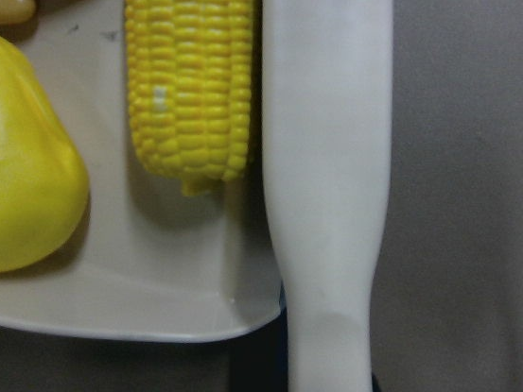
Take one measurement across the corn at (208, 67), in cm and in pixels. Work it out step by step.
Actual size: about 4.3 cm
Edge pixels: (128, 67), (252, 67)
Size in the image = 252 - 128 = 124 px
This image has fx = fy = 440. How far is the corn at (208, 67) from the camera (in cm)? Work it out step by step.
Depth = focal length * actual size / size in the image = 440 * 4.3 / 124 = 15.3 cm
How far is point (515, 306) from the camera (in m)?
0.187
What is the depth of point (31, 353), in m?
0.204
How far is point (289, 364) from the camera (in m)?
0.124
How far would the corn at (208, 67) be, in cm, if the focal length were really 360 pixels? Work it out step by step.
Depth = focal length * actual size / size in the image = 360 * 4.3 / 124 = 12.5 cm
